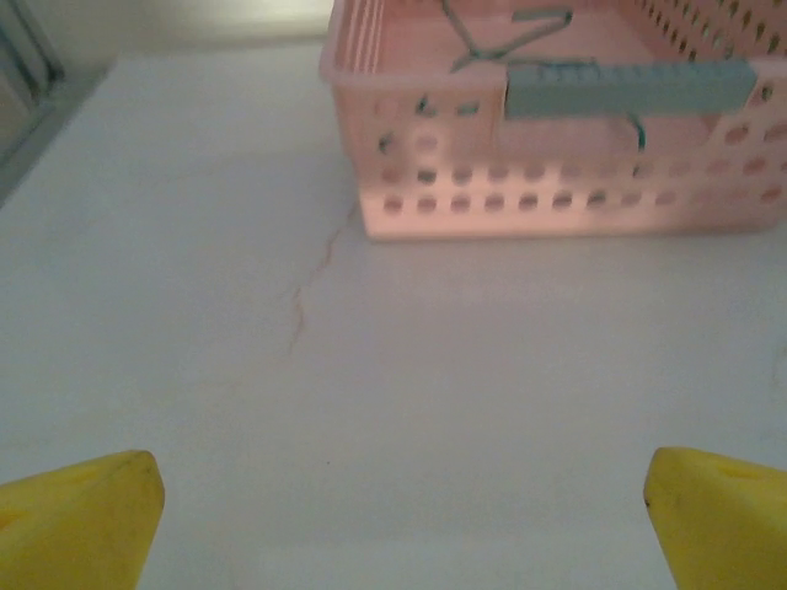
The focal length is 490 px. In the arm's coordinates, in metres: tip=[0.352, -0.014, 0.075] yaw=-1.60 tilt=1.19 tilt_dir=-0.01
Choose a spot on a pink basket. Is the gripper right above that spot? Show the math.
Pink basket: at (449, 166)
Spot straight below the gripper: (411, 562)
Gap right in the image: about 0.019 m
Gap up in the image: about 0.130 m
Image right, in the arm's axes = (cos(yaw), sin(yaw)) = (cos(-1.60), sin(-1.60)) = (-0.029, -1.000)
Image up, in the arm's axes = (-sin(yaw), cos(yaw)) = (1.000, -0.029)
Move = gap right * image right + gap up * image up = 0.019 * (-0.029, -1.000) + 0.130 * (1.000, -0.029) = (0.129, -0.023) m
Target = tip + move = (0.352, -0.014) + (0.129, -0.023) = (0.481, -0.037) m
Distance to move = sqrt(0.129^2 + (-0.023)^2) = 0.131 m
Lined up (within 0.02 m)? 0.131 >= 0.02, so no
